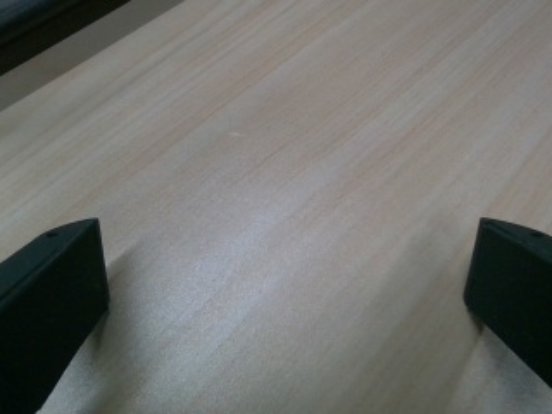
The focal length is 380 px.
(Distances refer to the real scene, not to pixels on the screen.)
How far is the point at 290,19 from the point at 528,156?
0.121 meters

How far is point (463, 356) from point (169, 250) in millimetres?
95

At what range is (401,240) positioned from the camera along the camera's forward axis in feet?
0.429

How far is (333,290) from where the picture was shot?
120mm

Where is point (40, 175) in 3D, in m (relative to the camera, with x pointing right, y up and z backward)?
(-0.089, 0.012, -0.135)

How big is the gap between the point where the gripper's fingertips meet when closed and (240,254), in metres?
0.018

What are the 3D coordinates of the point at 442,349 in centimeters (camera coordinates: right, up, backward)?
(4.9, -4.2, -11.3)

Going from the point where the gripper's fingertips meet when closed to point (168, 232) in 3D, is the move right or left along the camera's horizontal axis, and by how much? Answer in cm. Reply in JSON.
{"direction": "left", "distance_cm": 3.8}

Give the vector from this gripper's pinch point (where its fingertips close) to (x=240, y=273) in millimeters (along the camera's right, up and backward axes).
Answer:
(-13, -14, -6)

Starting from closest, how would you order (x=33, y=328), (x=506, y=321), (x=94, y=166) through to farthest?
1. (x=33, y=328)
2. (x=506, y=321)
3. (x=94, y=166)

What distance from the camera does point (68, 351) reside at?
7.3 cm

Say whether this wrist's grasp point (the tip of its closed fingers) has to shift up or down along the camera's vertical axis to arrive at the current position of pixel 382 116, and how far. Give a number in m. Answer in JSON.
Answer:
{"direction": "up", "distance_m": 0.045}

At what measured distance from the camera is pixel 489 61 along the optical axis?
0.576 ft

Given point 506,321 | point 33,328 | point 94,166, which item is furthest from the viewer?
point 94,166

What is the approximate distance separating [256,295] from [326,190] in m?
0.047

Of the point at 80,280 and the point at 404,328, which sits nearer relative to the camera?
the point at 80,280

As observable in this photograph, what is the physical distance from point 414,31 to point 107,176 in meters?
0.157

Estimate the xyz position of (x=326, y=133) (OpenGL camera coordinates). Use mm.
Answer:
(20, 29, -150)

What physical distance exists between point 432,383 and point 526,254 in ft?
0.162

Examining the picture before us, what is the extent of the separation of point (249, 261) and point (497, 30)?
0.168 m

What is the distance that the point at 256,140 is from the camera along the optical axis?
0.146m

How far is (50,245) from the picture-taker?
71mm

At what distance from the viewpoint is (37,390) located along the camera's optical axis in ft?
0.207

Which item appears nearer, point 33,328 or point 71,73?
point 33,328

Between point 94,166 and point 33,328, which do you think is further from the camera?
point 94,166

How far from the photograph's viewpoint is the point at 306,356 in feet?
0.362

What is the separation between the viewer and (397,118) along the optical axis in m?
0.157
